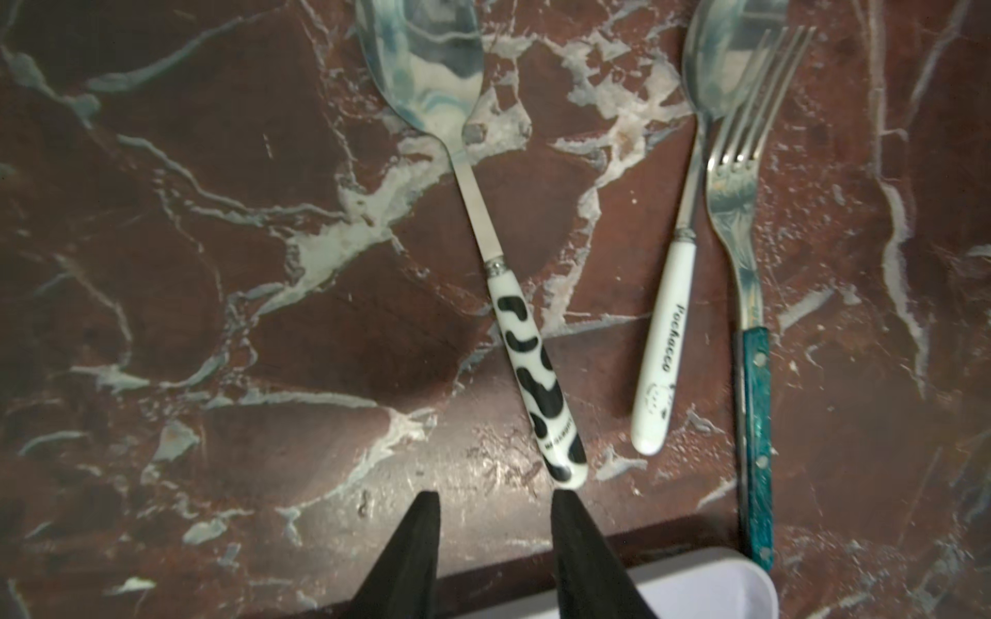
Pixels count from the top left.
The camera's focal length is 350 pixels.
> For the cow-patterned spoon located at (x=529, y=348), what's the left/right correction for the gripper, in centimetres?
right by 1.2 centimetres
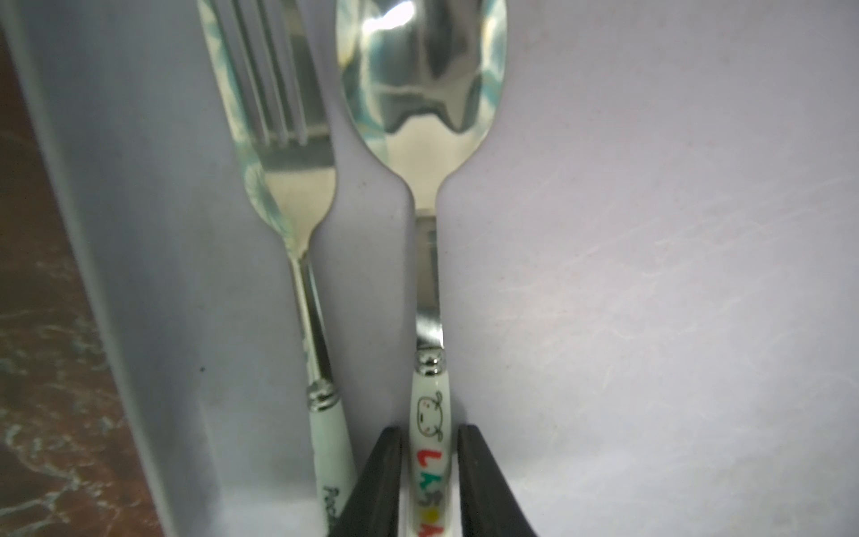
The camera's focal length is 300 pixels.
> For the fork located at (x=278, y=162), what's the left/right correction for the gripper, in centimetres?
left by 3.8 centimetres
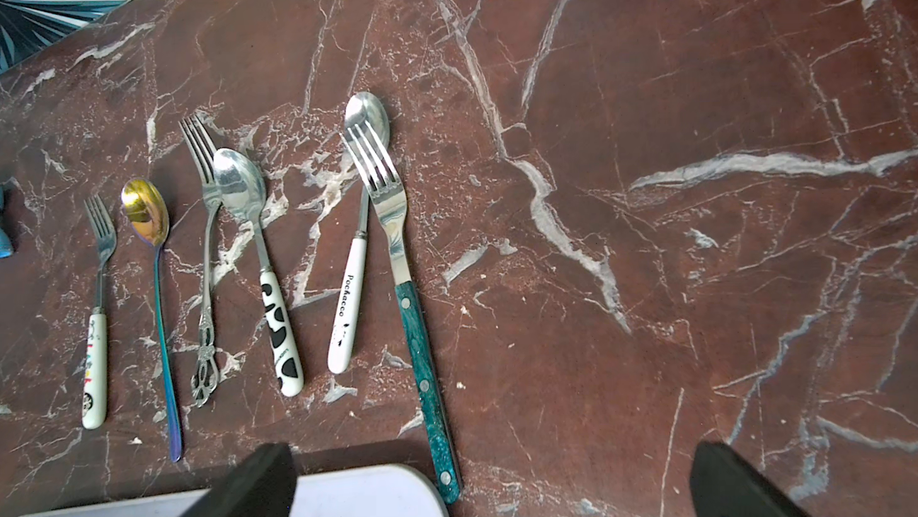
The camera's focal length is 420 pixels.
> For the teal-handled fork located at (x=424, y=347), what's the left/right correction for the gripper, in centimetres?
left by 3.9 centimetres
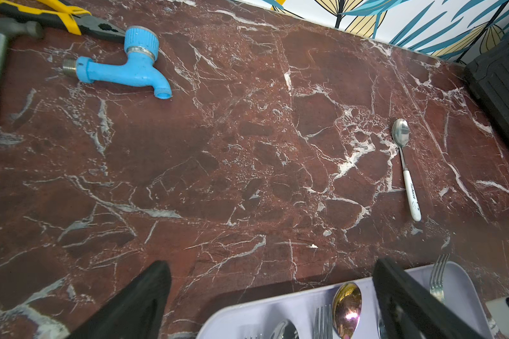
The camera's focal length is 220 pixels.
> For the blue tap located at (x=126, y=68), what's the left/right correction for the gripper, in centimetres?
left by 17.4 centimetres
